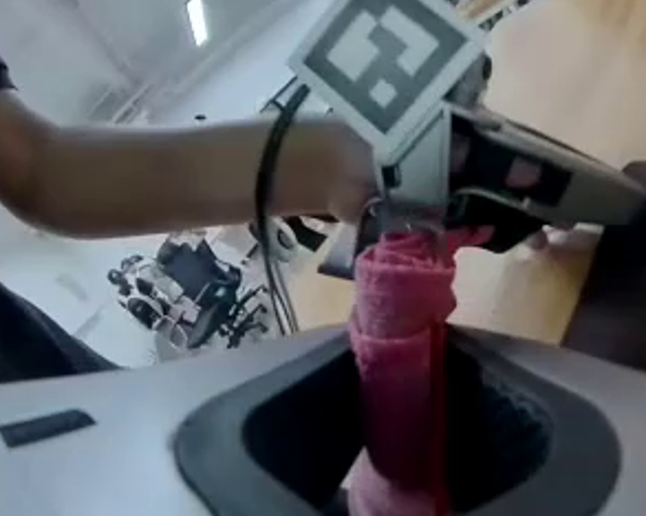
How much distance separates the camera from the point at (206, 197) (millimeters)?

190 millimeters.

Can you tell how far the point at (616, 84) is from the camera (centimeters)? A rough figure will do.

18 centimeters.

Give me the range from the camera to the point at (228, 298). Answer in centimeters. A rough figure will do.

313 centimeters.

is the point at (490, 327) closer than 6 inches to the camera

No.

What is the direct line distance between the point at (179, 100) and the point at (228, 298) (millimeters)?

3614 millimeters.

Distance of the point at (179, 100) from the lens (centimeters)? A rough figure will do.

490 centimeters.

